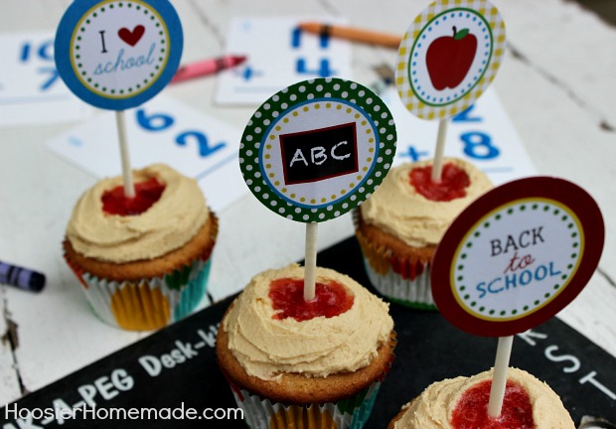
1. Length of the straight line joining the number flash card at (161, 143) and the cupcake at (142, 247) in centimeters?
approximately 14.1 cm
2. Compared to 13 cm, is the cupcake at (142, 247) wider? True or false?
false
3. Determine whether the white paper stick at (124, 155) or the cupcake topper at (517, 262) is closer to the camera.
the cupcake topper
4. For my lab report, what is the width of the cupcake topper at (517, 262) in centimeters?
approximately 6.0 cm
